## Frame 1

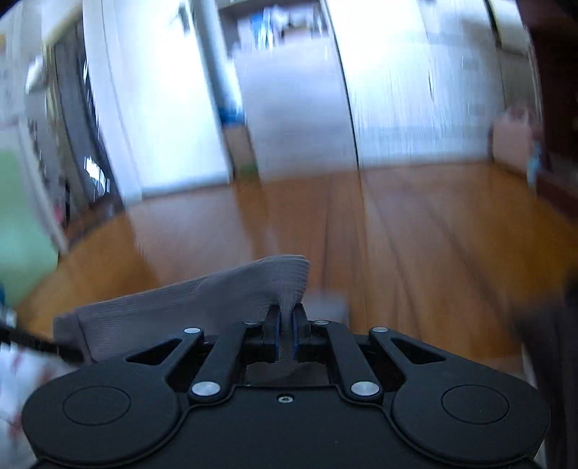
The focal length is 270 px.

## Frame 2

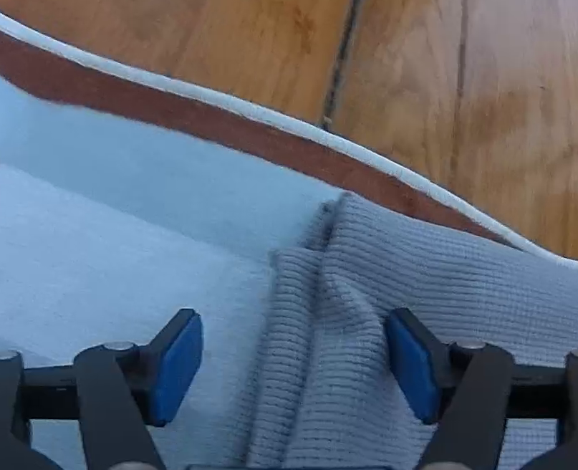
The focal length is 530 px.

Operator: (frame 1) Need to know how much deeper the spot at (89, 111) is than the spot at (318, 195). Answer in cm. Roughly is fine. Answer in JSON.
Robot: {"result_cm": 87}
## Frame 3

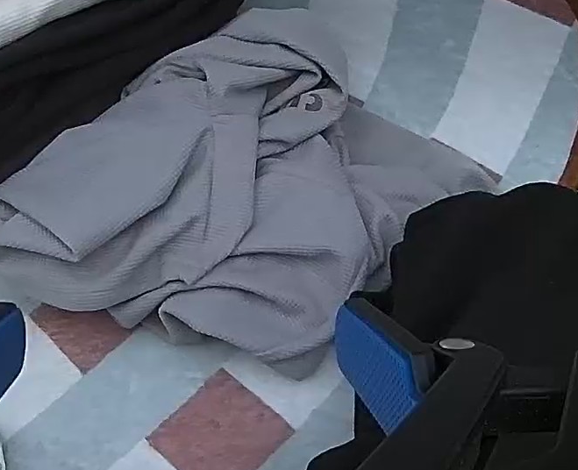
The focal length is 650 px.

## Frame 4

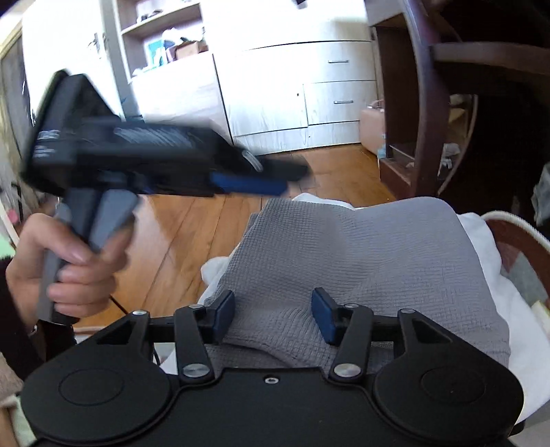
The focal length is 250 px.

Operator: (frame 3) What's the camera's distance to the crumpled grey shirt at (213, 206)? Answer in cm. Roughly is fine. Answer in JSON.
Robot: {"result_cm": 39}
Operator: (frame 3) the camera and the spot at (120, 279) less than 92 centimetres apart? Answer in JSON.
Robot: {"result": true}
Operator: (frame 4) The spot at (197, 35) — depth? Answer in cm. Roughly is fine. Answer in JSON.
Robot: {"result_cm": 104}
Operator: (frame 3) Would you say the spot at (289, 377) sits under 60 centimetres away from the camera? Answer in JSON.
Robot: {"result": true}
